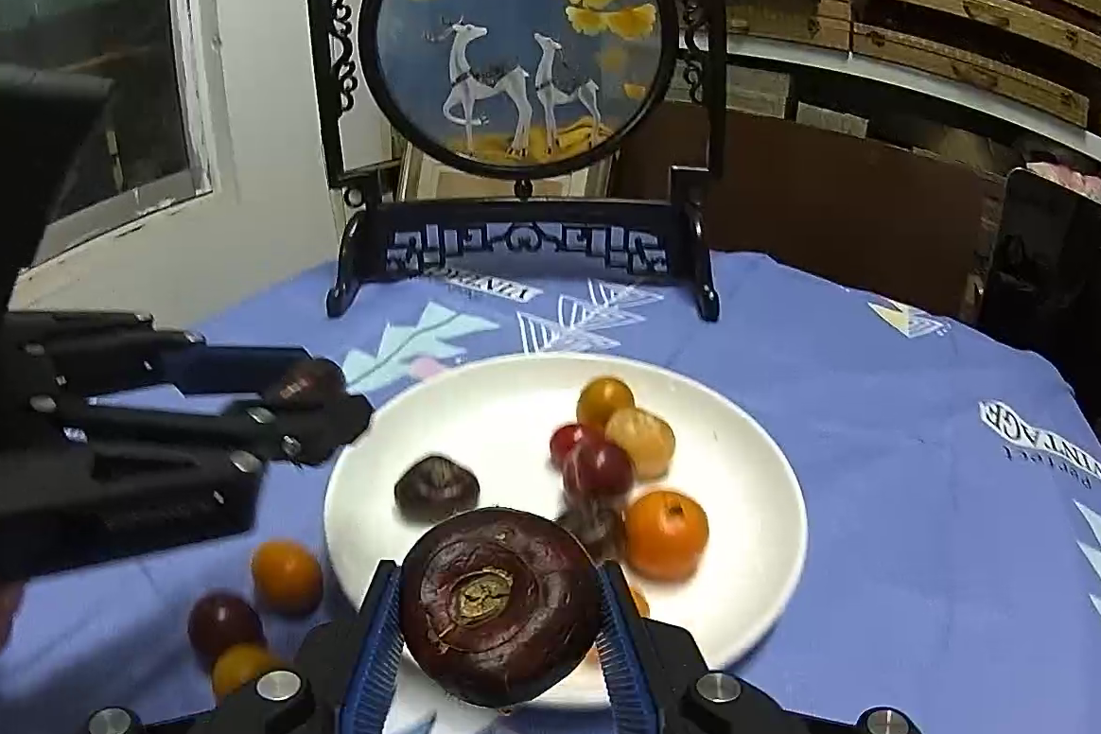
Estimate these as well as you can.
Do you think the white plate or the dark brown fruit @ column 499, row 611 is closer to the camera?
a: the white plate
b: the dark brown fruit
b
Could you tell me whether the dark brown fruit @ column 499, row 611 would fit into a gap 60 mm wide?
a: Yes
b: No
a
